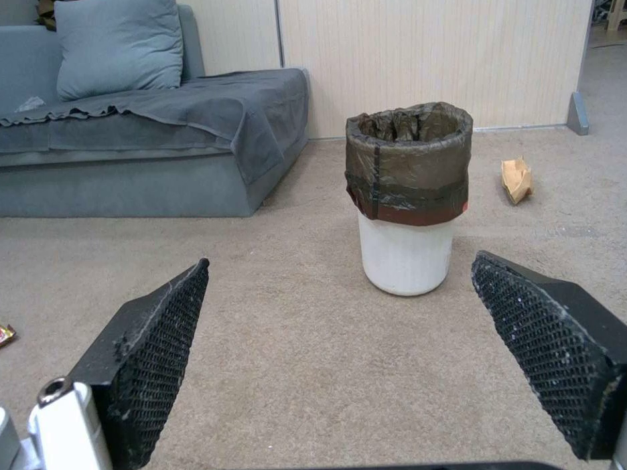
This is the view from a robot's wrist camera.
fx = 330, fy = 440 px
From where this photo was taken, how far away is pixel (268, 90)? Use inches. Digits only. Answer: 43.5
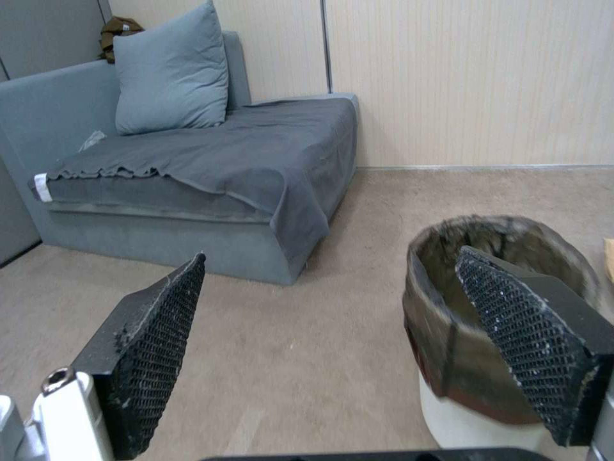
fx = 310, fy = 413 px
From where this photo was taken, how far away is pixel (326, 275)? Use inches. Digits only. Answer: 38.7
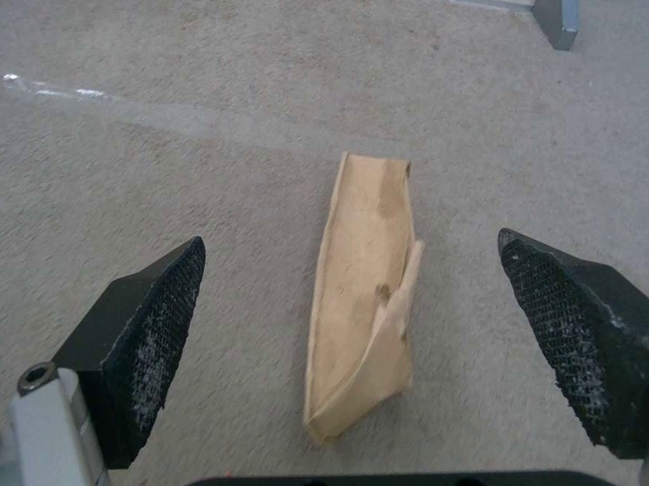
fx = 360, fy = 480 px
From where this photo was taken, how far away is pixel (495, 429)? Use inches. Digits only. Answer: 9.9
